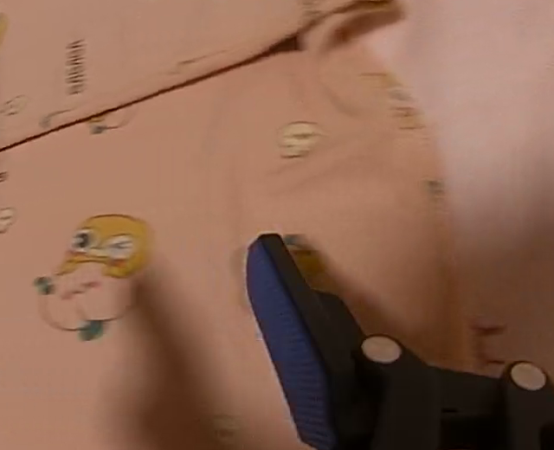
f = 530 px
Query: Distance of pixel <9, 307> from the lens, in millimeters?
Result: 177 millimeters
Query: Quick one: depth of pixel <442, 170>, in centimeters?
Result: 13.1 centimeters
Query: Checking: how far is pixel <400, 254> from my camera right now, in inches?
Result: 5.0 inches
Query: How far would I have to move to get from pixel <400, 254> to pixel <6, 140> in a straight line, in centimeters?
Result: 17.8 centimeters
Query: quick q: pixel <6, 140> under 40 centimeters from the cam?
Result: yes
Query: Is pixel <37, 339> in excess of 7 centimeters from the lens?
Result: yes
